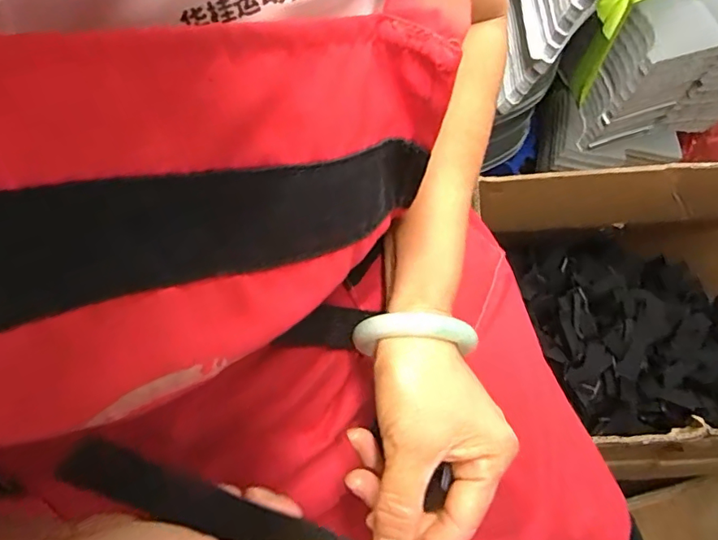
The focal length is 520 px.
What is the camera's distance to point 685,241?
91.1cm

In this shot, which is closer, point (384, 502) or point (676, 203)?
point (384, 502)

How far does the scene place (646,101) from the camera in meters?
0.696

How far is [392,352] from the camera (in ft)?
0.880

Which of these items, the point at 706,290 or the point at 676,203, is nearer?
the point at 676,203

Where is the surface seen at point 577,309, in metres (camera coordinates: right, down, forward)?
(0.345, 0.062, 0.796)

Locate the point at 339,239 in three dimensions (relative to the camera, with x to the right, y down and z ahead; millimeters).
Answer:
(-8, -14, 229)

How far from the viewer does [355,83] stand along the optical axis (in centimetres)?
19.7

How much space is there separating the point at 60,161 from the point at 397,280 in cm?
17.3

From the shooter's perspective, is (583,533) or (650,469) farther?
(650,469)

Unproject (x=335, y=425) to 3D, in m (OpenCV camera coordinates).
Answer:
(-0.015, 0.101, 0.341)

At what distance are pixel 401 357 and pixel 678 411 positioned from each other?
67.2 cm

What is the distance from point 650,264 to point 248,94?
937mm

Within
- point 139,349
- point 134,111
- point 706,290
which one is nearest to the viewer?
point 134,111

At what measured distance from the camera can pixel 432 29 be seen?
7.71 inches

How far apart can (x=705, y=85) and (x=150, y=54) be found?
83.9 centimetres

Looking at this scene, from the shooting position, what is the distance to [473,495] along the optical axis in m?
0.254

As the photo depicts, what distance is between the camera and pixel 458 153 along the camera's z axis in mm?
313

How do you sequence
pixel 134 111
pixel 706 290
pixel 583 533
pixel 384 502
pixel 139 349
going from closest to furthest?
pixel 134 111
pixel 139 349
pixel 384 502
pixel 583 533
pixel 706 290

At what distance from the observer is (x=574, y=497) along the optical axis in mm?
372

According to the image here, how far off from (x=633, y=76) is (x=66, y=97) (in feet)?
2.435

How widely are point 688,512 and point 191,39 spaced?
975 millimetres

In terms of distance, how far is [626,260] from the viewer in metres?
0.903
